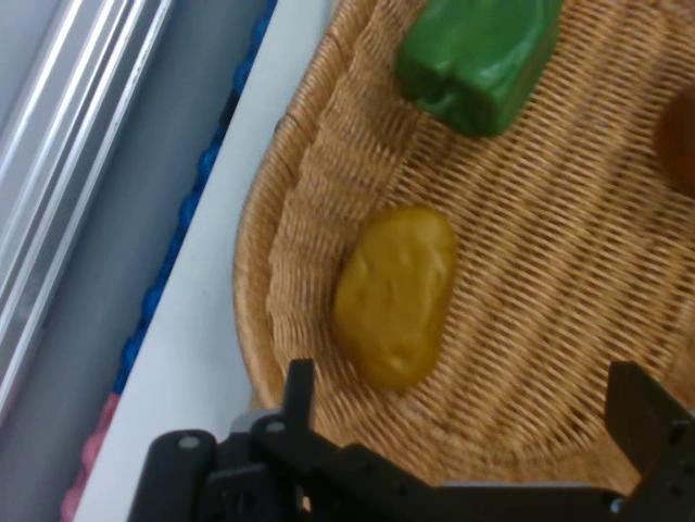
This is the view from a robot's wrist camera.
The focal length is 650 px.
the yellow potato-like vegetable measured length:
9.3 cm
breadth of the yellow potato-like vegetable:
5.5 cm
